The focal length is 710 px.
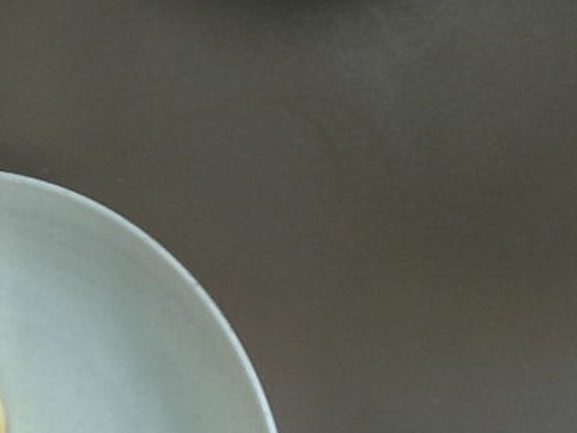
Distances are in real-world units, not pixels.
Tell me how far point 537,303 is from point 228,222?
9.9cm

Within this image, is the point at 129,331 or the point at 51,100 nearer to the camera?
the point at 129,331

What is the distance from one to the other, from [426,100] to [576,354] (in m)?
0.091

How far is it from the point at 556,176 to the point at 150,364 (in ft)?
0.454

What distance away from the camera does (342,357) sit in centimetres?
22.0

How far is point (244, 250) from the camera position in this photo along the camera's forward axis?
22.7cm

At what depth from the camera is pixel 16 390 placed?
0.717 feet

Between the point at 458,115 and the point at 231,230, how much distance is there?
82 millimetres

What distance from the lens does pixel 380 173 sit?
228 millimetres

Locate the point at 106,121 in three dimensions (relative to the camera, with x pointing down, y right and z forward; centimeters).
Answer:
(-3.2, -6.1, 23.6)

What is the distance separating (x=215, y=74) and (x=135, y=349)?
9.3cm

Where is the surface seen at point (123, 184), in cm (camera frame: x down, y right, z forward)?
(-1.1, -5.5, 23.2)

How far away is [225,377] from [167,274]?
34mm

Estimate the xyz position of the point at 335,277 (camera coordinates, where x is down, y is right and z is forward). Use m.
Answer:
(0.019, 0.015, 0.224)

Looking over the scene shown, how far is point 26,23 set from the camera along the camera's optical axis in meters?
0.242

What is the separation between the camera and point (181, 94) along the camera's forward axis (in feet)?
0.773

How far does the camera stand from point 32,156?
0.235 metres

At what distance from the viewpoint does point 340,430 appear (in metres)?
0.217

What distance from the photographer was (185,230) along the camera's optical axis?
22.9 centimetres
